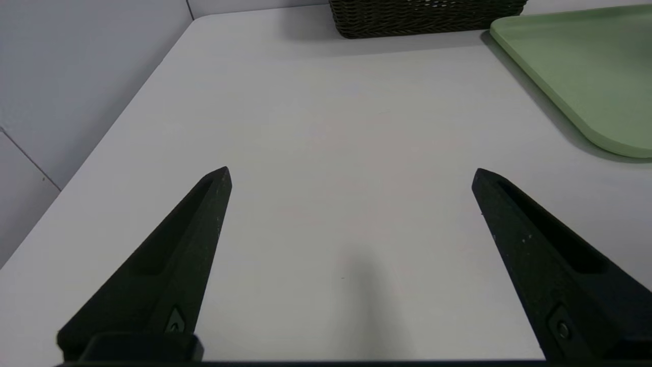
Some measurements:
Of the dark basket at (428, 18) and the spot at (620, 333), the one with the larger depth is the dark basket at (428, 18).
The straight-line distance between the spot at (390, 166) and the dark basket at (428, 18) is 0.26 metres.
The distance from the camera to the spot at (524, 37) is 0.39 metres.
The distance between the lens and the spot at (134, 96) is 0.39 metres.
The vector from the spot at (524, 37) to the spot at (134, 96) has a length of 0.47 metres.
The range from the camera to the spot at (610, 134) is 0.26 metres.
